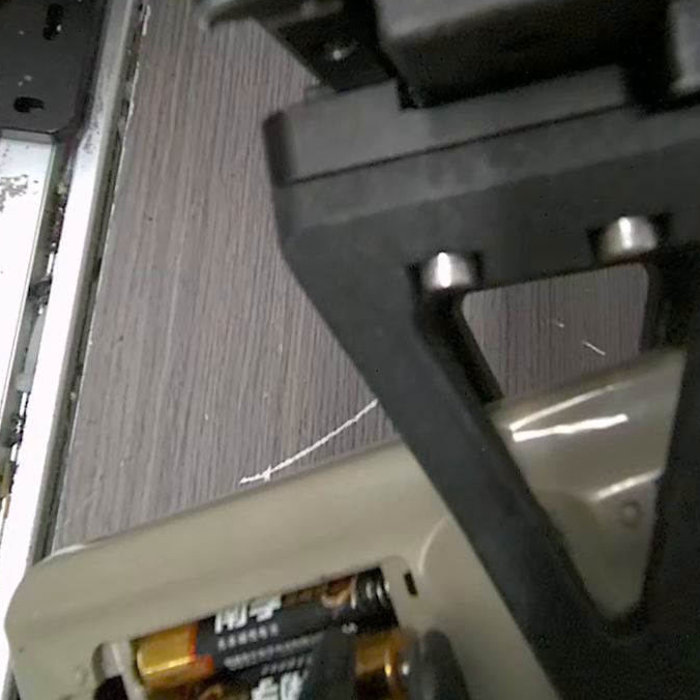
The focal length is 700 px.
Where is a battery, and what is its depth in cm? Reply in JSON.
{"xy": [262, 634], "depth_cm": 11.0}
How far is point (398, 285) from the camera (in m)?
0.085
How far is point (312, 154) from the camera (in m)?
0.084
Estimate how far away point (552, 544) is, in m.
0.091
